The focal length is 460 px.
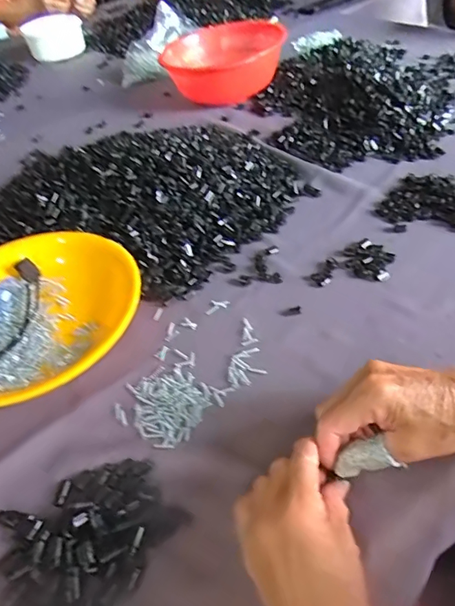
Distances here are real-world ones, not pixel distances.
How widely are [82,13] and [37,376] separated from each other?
5.196 ft

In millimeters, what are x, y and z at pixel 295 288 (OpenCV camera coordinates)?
(75, -16, 511)

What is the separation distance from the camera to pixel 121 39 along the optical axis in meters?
1.25

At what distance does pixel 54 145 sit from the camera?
85.7cm

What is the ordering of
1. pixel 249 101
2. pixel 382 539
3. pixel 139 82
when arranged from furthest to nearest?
1. pixel 139 82
2. pixel 249 101
3. pixel 382 539

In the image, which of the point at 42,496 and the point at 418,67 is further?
the point at 418,67

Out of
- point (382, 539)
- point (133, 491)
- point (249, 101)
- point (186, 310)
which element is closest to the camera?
point (382, 539)

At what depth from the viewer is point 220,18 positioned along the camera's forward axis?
1.27m

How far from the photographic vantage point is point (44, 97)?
41.72 inches

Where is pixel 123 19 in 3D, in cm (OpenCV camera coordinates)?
(-28.6, -77.7, 126.5)

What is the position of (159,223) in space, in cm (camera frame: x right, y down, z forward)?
(-8.3, -9.7, 56.0)

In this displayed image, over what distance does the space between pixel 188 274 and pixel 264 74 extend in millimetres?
496

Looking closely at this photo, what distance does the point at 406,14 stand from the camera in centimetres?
143.6

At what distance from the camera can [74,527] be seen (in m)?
0.35

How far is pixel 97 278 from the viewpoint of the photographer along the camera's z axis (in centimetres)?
54.4

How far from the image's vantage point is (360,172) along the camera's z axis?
2.166ft

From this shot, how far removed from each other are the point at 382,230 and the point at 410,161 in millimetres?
171

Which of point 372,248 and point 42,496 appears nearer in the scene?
point 42,496

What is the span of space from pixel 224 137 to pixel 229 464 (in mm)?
528

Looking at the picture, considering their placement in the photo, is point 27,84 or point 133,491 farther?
point 27,84

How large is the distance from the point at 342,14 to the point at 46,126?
0.84m

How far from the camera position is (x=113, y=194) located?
58.2 cm

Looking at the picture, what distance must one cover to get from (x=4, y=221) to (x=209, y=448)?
453mm
